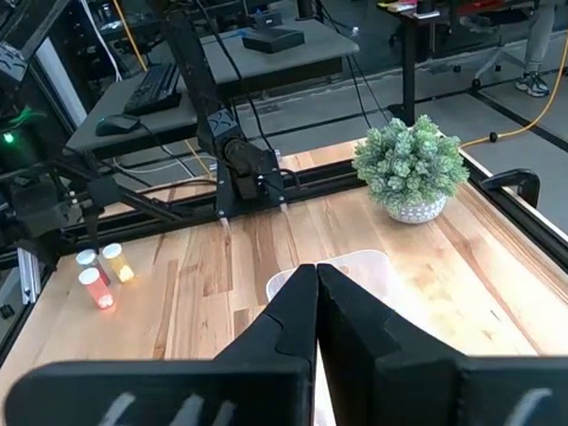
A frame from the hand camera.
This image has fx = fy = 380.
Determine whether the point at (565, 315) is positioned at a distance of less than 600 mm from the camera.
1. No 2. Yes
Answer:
2
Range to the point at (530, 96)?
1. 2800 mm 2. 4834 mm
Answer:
1
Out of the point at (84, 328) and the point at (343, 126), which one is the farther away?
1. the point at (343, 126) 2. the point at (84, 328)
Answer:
1
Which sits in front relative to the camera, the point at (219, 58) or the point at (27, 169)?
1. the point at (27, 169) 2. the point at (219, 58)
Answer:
1
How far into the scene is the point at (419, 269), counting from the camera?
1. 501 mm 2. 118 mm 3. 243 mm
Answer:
1
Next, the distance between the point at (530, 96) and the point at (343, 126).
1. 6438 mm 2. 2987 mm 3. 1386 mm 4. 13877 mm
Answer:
3
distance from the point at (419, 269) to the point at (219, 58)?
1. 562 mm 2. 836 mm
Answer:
2
